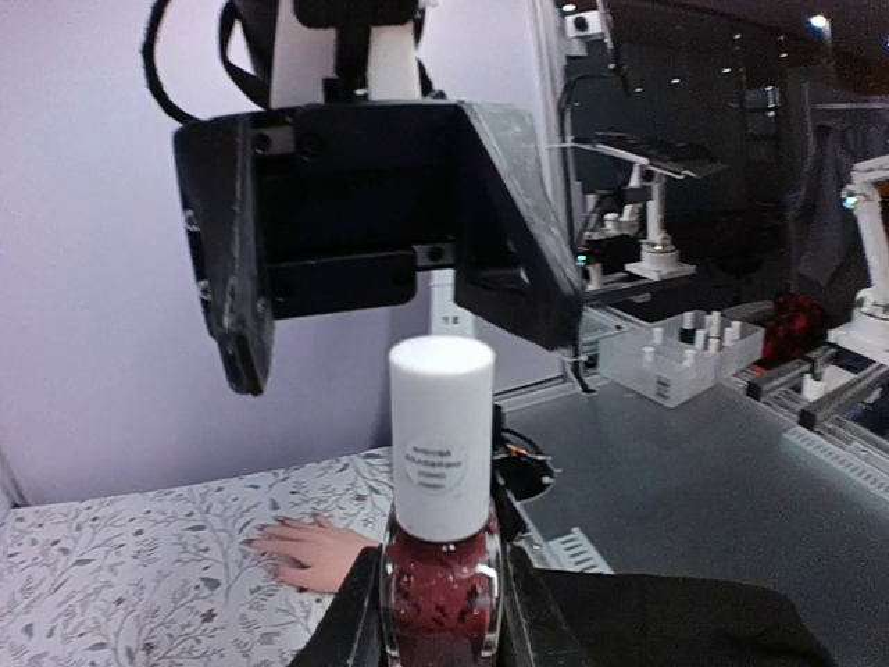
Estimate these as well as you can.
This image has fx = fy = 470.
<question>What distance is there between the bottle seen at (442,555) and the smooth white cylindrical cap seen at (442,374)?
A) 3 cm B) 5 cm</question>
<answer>A</answer>
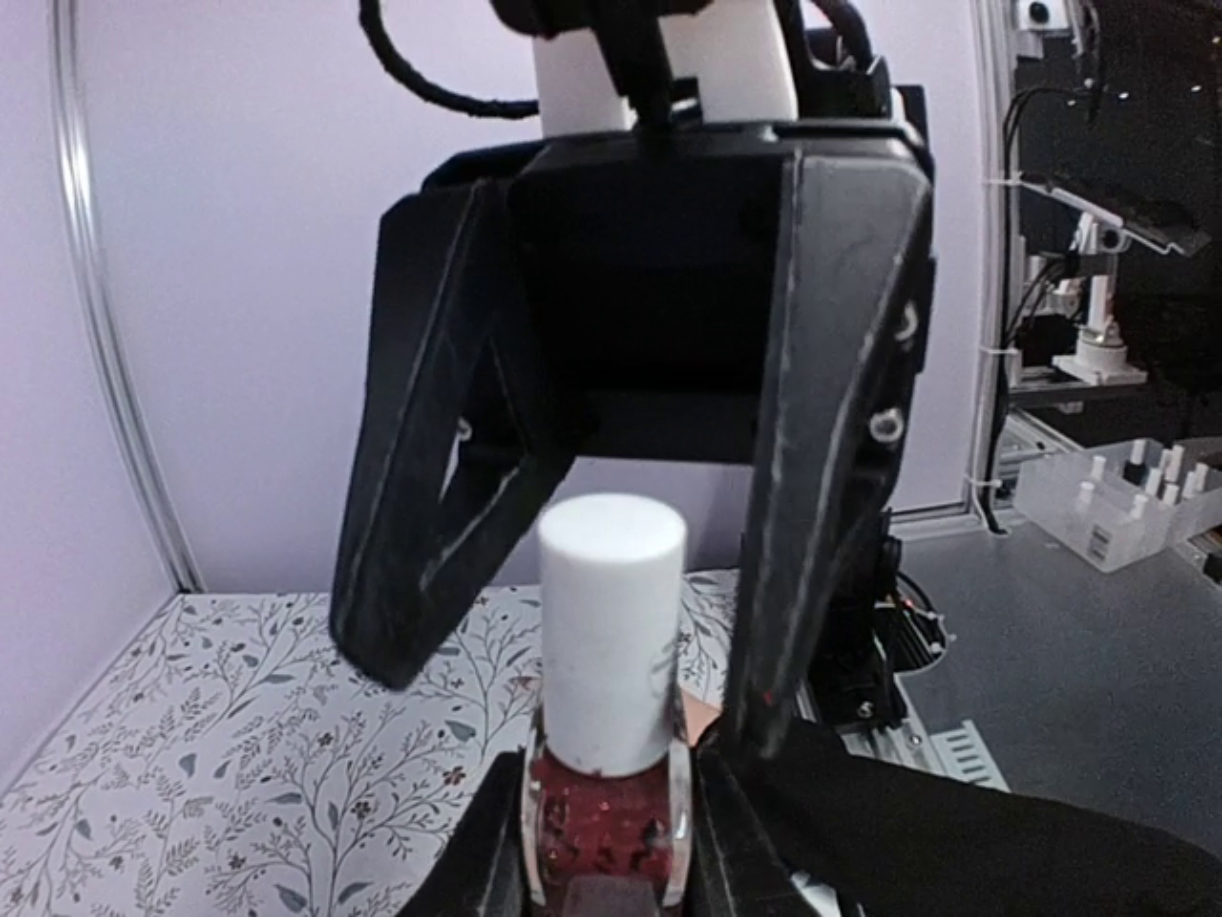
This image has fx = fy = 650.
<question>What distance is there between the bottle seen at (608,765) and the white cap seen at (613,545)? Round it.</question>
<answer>3 cm</answer>
